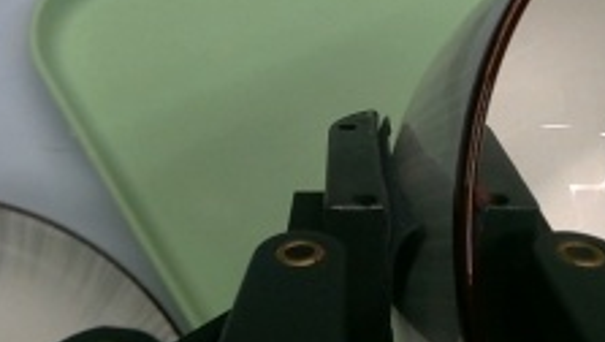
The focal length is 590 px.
**How far is the surface at x=535, y=90 from the surface at x=364, y=289? Tell me briefly.**
That's roughly 4.2 inches.

**distance the surface at x=459, y=251 and the surface at x=367, y=210
Tell me briefly.**
Best guess: 0.6 inches.

**If I'm looking through this camera, how far away is the surface at x=364, y=289? Tell me briefly.**
Maybe 3.3 inches.

**Quick one: depth of the surface at x=459, y=251? Tell me briefly.**
Around 3.1 inches.

**distance from camera to the surface at x=63, y=316? Tell me briefly.**
I'd estimate 9.6 inches.

**how far between the surface at x=63, y=316 and the surface at x=565, y=172
Tell me briefly.**
Straight line: 7.7 inches.

**Does the surface at x=367, y=210 fall at a range of less than 2 inches from the camera?**
Nope

